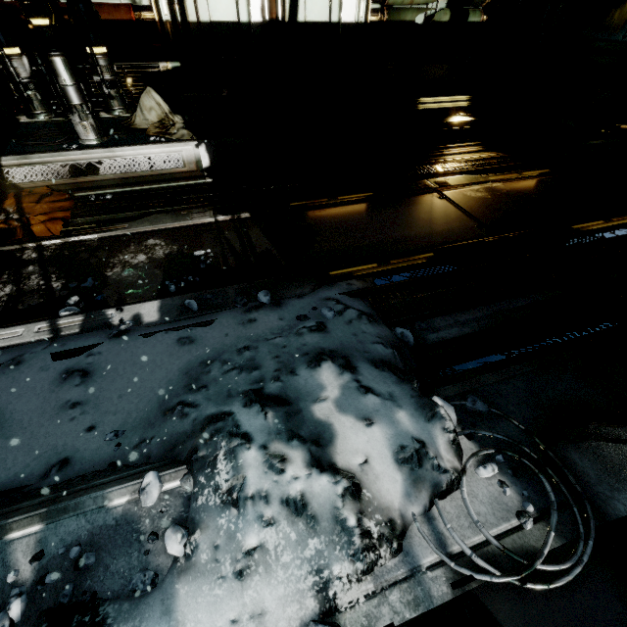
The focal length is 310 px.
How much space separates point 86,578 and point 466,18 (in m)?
10.4

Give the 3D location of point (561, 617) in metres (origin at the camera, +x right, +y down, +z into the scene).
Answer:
(1.04, 1.27, 1.31)

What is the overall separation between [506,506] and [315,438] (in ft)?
3.37

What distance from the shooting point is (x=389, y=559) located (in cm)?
143

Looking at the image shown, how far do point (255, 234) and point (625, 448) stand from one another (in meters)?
3.87

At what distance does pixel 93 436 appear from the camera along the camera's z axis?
2129mm

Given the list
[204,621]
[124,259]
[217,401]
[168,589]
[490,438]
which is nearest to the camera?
[204,621]

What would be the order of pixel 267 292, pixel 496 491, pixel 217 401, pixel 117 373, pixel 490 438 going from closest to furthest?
pixel 496 491, pixel 490 438, pixel 217 401, pixel 117 373, pixel 267 292

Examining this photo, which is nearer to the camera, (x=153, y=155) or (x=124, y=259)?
(x=124, y=259)

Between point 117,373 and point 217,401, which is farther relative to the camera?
point 117,373

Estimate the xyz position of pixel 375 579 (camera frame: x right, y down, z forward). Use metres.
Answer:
(0.27, 1.18, 1.39)

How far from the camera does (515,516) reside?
1.56 meters

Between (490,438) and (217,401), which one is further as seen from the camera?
(217,401)

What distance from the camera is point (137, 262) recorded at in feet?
12.1

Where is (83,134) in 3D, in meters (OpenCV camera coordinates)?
(-3.70, -2.88, 5.05)

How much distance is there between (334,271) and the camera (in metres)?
3.56

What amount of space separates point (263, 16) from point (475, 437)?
759 cm

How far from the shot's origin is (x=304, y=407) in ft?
6.14

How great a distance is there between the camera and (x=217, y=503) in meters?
1.49

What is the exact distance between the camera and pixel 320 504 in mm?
1368

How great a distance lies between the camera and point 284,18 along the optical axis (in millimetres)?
5980

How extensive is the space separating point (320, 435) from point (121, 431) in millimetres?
1423

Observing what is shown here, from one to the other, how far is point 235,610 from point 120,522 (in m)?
0.70
